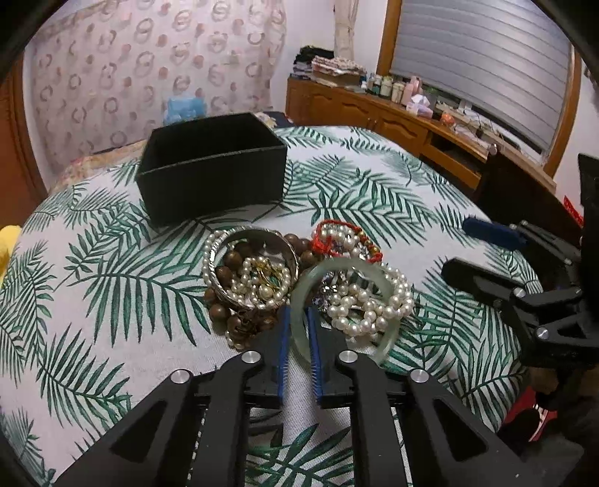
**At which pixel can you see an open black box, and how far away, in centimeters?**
<210, 169>, 16.1 centimeters

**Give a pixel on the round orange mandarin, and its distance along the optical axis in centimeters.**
can't see any round orange mandarin

